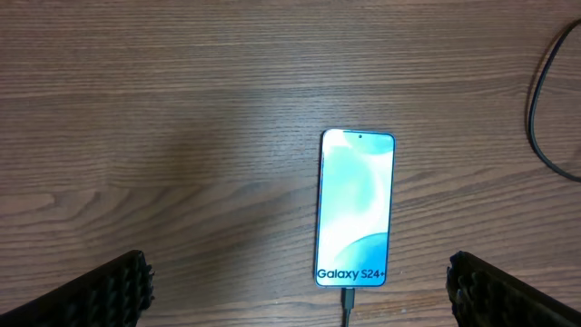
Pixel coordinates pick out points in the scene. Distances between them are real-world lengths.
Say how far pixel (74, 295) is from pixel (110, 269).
1.3 cm.
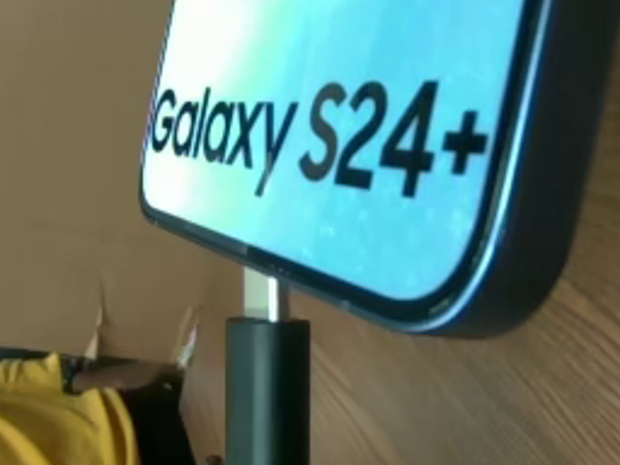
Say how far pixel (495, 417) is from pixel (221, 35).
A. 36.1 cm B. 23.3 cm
A. 36.1 cm
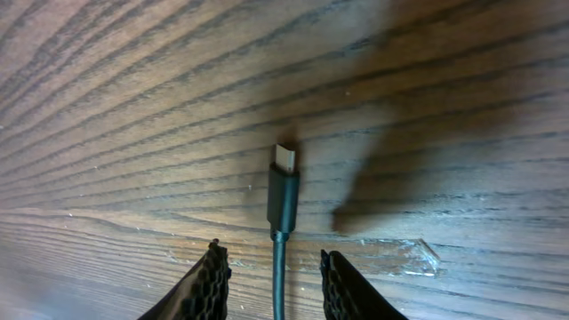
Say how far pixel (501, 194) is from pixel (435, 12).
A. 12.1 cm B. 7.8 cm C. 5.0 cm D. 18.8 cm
C. 5.0 cm
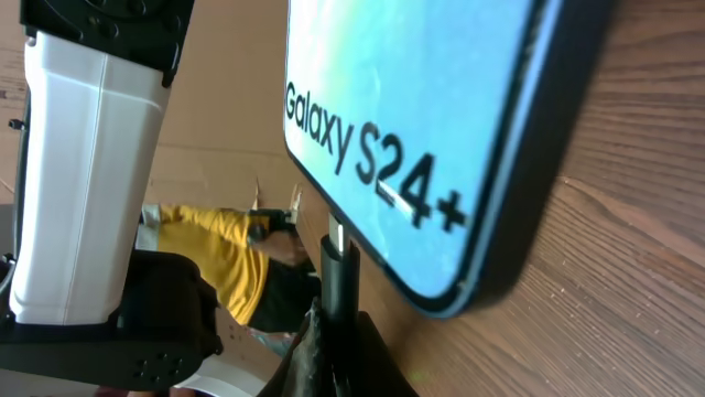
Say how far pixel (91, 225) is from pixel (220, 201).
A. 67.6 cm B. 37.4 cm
A. 67.6 cm
